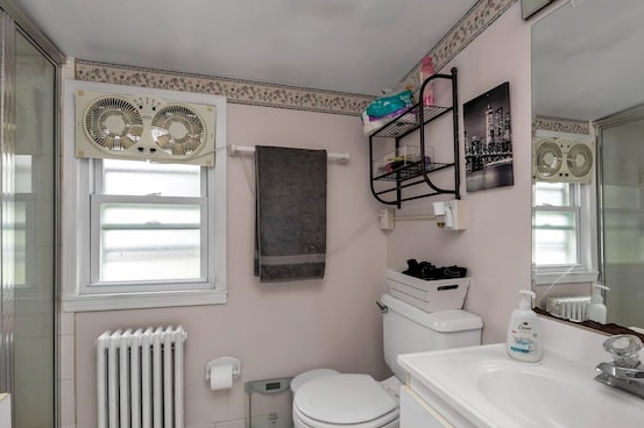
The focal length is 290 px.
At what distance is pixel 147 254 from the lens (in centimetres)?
159

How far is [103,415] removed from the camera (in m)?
1.29

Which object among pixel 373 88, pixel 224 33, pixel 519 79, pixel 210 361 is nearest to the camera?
pixel 519 79

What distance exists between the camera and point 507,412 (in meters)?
0.80

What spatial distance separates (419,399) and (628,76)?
1.04 metres

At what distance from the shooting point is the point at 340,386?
1338 mm

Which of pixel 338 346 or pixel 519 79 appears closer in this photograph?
pixel 519 79

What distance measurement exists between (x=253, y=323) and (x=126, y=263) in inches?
31.6

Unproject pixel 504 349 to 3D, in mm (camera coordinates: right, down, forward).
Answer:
(615, 462, 1012)

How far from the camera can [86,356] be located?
4.59 feet

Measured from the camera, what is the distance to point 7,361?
103 cm

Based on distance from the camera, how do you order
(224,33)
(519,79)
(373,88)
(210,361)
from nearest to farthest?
(519,79) → (224,33) → (210,361) → (373,88)

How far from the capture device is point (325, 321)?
1.79m

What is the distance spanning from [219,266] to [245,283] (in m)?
0.18

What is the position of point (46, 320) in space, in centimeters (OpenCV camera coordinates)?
(-133, 51, 128)

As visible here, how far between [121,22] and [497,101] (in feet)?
5.16

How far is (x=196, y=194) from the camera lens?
1.68 meters

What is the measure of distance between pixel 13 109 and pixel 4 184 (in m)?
0.31

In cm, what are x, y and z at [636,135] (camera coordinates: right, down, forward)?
(81, -20, 82)

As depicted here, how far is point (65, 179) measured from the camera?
4.62 ft

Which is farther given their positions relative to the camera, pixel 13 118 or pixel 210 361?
pixel 210 361

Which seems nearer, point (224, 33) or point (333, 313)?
point (224, 33)

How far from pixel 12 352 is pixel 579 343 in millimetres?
2017
